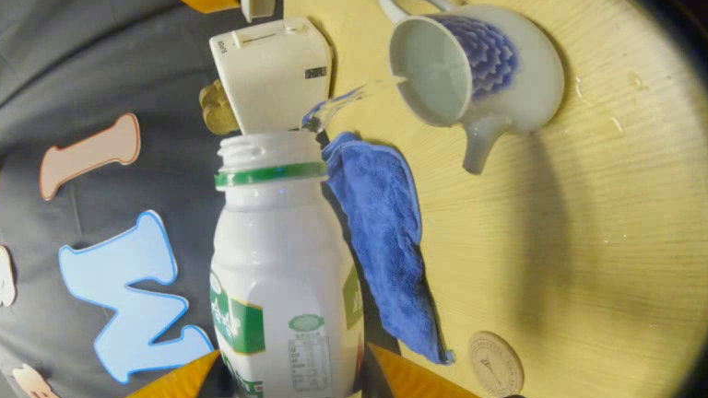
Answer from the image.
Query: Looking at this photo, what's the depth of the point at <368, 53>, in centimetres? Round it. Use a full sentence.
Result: From where the picture was taken, the point at <368, 53> is about 31 cm away.
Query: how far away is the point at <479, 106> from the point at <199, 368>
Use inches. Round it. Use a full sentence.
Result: A straight line from the point at <199, 368> to the point at <479, 106> would be 7 in long.
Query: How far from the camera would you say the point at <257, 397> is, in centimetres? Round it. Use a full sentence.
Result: Measured from the camera, the point at <257, 397> is 8 cm away.
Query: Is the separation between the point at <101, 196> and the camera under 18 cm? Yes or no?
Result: No.
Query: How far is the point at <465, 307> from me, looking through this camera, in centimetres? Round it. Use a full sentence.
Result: The range from the camera to the point at <465, 307> is 31 cm.
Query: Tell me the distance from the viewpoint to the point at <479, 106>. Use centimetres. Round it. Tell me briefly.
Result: The point at <479, 106> is at a depth of 14 cm.
